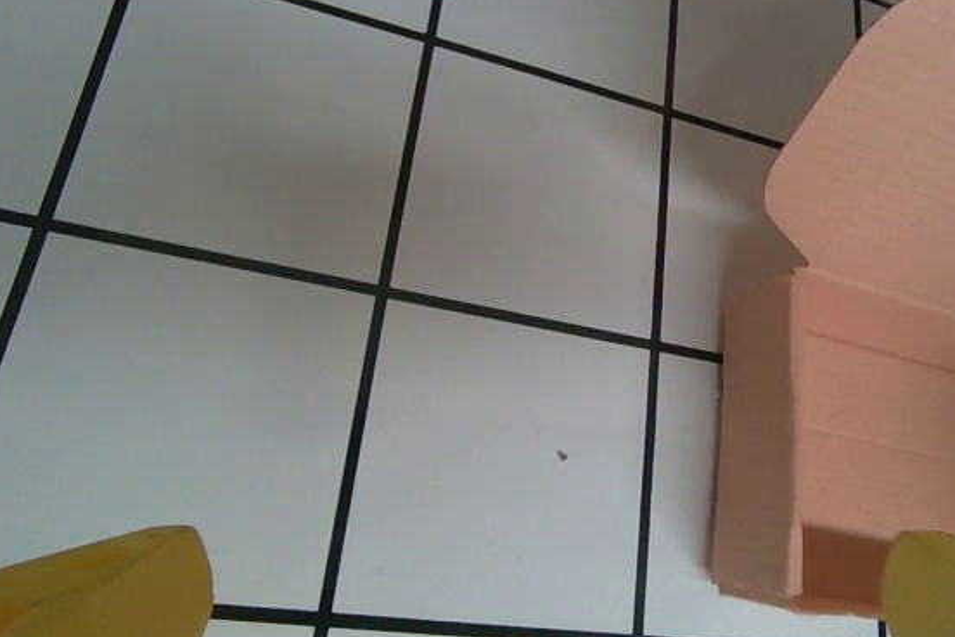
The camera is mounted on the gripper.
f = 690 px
<question>Tell me how far the end effector's fingertips are from the paper box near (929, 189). Reply in plain English.</question>
<answer>Approximately 18 centimetres.</answer>
